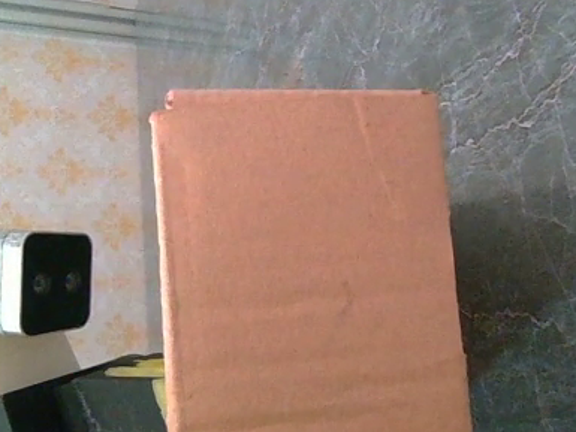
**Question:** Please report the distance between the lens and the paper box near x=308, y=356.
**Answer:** 0.079 m.

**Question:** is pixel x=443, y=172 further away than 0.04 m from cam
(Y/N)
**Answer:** Y.

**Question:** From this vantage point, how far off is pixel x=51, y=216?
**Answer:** 0.748 m.

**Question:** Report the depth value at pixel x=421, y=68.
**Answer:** 0.189 m.

